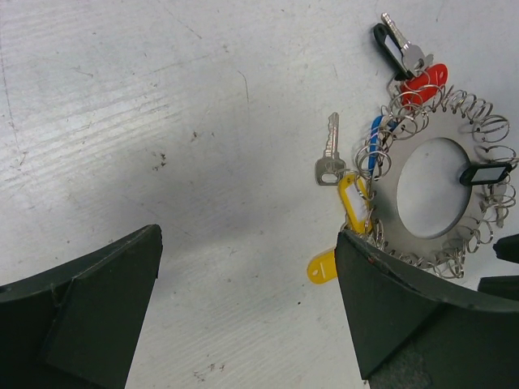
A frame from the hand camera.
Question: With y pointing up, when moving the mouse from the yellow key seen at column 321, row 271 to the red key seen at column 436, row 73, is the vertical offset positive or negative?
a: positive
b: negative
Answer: a: positive

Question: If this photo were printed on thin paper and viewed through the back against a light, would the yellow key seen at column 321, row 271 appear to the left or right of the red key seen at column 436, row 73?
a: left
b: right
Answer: b: right

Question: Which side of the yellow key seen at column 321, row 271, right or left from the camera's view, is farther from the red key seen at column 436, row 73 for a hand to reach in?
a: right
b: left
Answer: b: left

